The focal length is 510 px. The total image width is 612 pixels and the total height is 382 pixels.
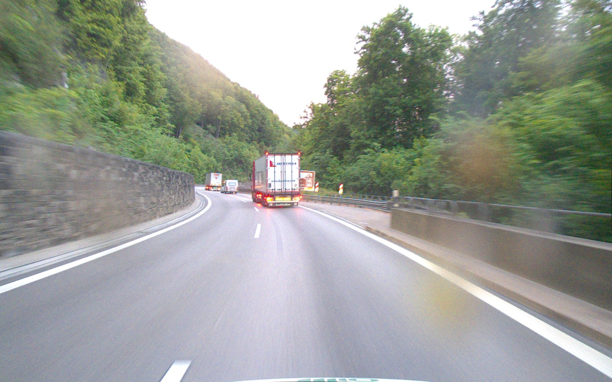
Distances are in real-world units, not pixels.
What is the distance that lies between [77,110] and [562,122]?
78.0 ft

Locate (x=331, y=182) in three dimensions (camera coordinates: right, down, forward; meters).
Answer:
(2.84, -0.75, 73.17)

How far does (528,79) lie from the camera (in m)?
50.7

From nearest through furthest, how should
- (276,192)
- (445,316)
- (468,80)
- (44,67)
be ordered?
1. (445,316)
2. (44,67)
3. (276,192)
4. (468,80)

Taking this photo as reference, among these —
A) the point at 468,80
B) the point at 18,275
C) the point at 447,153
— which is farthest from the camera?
the point at 468,80

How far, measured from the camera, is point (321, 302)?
6952 mm

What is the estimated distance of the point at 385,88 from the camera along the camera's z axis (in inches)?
2663

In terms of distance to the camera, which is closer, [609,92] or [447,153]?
[609,92]

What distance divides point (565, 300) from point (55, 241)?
38.6 ft

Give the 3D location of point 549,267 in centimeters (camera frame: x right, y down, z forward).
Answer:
(354, 114, 767)

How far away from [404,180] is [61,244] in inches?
1752

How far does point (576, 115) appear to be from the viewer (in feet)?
58.3

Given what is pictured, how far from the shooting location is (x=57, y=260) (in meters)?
11.2

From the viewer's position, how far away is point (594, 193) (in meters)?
15.7

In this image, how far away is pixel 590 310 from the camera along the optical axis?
5.99 metres

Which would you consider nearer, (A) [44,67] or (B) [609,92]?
(B) [609,92]

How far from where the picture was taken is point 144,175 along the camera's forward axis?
22482 mm

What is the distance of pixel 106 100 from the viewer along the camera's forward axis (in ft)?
108

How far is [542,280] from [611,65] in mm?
8471

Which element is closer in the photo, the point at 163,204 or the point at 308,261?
the point at 308,261

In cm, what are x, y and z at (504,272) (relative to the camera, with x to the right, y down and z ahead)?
(335, 140, 892)

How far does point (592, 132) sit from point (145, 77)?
5501cm

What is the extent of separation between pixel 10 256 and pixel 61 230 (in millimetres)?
2645
